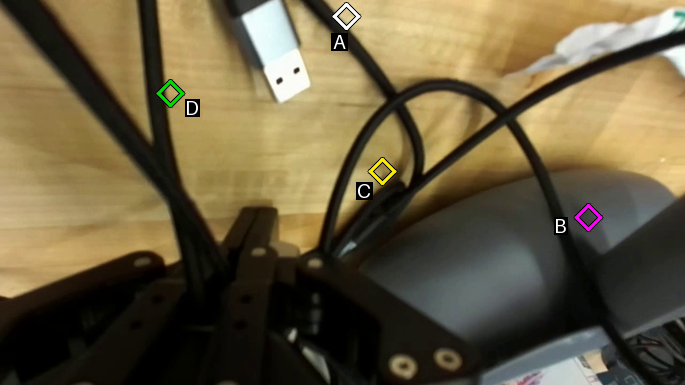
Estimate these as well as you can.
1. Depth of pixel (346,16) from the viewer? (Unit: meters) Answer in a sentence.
The depth is 0.152 metres.
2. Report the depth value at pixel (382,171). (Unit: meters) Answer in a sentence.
The depth is 0.205 metres.
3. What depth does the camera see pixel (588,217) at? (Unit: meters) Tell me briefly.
Approximately 0.199 metres.
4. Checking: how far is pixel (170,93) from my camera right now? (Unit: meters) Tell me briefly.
Estimated at 0.151 metres.
